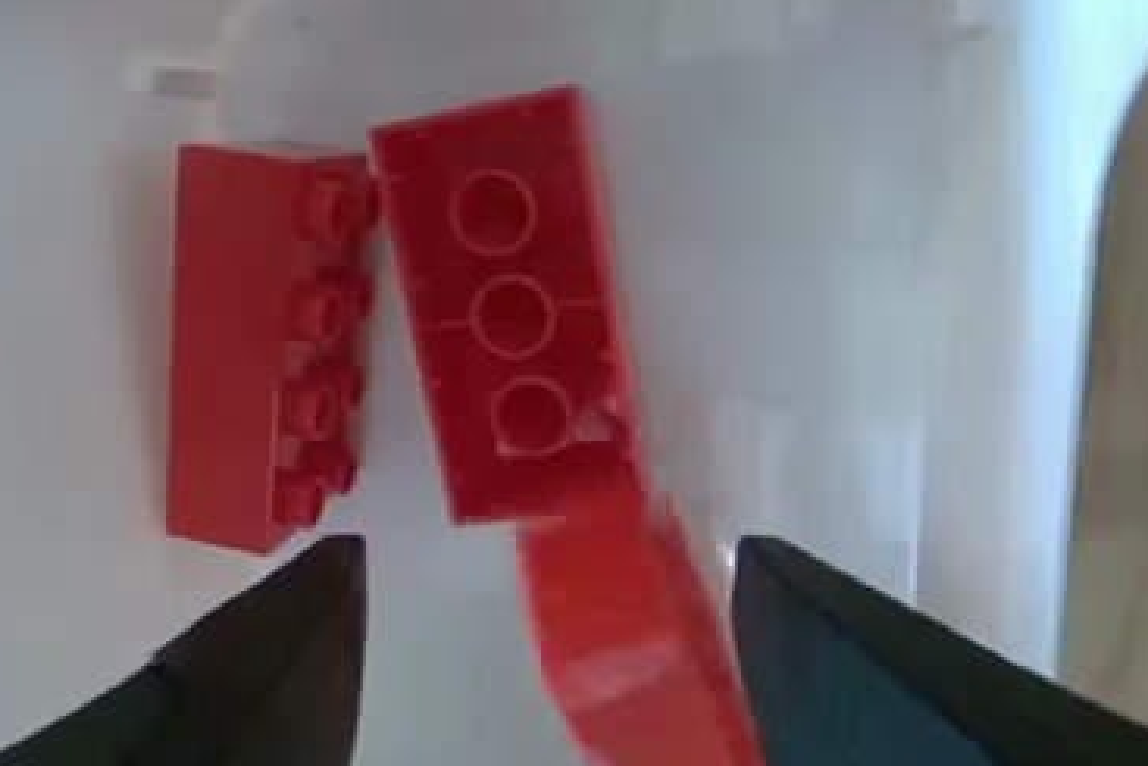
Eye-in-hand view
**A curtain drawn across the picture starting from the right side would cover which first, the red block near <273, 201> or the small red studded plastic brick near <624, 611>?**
the small red studded plastic brick

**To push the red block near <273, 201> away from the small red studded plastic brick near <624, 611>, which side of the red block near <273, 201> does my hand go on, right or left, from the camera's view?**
right

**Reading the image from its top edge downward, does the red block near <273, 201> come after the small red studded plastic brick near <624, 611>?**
no

